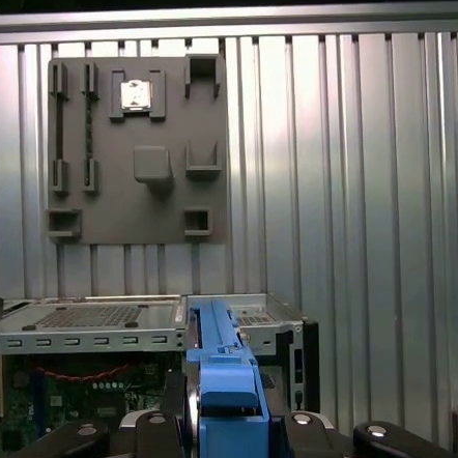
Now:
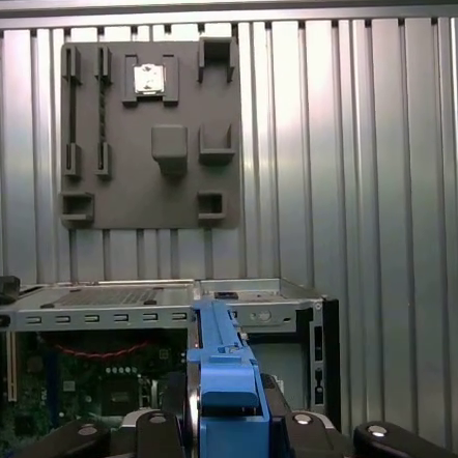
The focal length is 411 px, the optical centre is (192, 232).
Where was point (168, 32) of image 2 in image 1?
[155, 47]
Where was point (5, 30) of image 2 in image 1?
out of view
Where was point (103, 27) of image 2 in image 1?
[90, 42]
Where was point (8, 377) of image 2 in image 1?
out of view
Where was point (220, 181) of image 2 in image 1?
[206, 197]
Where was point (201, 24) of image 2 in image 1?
[188, 39]
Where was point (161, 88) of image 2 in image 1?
[147, 104]
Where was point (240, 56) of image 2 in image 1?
[228, 71]
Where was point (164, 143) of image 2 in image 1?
[145, 165]
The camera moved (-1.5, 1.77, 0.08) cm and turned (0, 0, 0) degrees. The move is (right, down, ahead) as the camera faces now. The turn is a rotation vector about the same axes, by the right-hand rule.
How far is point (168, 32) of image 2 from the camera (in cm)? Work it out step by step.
Match in image 1: (155, 47)
Lens distortion: small
Without the rotation = (155, 47) rotated by (0, 0, 0) degrees = (155, 47)
Parallax in y = 47 - 32 = 15 px
Pixels from centre = 47 - 232 = -185 px
Depth = (focal length · move down - pixels from centre · move ahead) / parallax = (411 · 1.77 - (-185) · 0.08) / 15 = (727.47 - (-14.8)) / 15 = 742.27 / 15 = 49.5 cm
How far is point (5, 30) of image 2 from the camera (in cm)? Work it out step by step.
Match in image 1: out of view, so can't triangulate
Estimated depth ≈ 48.4 cm
